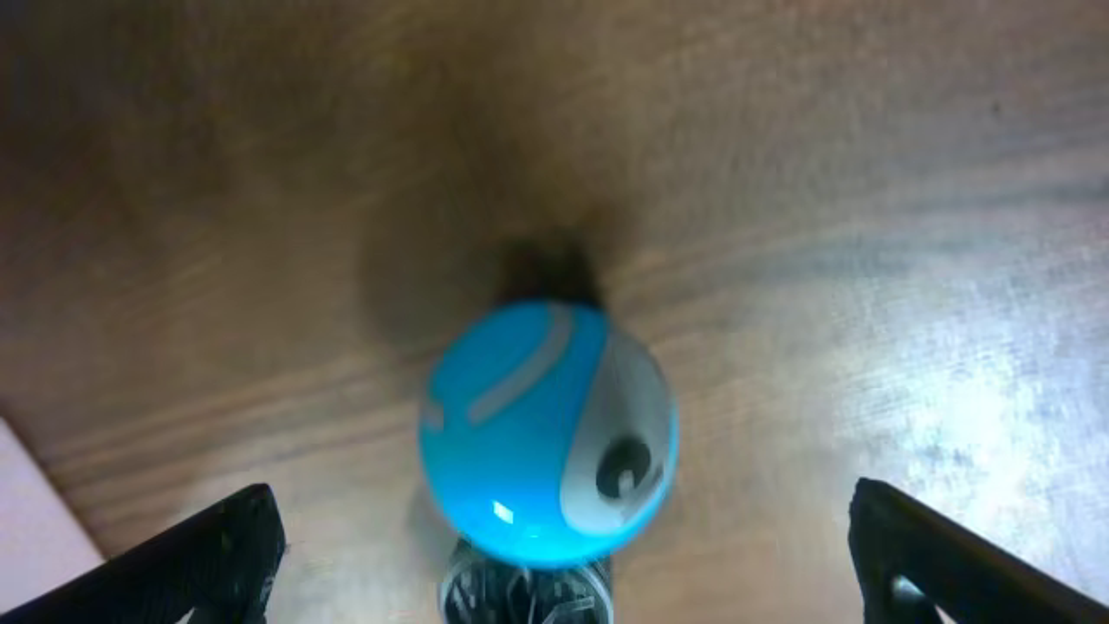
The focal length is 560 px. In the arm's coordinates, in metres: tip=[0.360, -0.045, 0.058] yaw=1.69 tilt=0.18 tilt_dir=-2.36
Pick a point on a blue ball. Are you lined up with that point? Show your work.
Blue ball: at (548, 413)
Spot straight below the gripper: (556, 475)
Error right in the image: about -0.002 m
Error up in the image: about 0.011 m
Image right, in the arm's axes = (cos(yaw), sin(yaw)) = (cos(1.69), sin(1.69)) = (-0.119, 0.993)
Image up, in the arm's axes = (-sin(yaw), cos(yaw)) = (-0.993, -0.119)
Move = error right * image right + error up * image up = -0.002 * (-0.119, 0.993) + 0.011 * (-0.993, -0.119) = (-0.011, -0.003) m
Goal = tip + move = (0.360, -0.045) + (-0.011, -0.003) = (0.349, -0.048) m
Length of the move = sqrt((-0.011)^2 + (-0.003)^2) = 0.011 m
Lined up (within 0.02 m)? 0.011 < 0.02, so yes
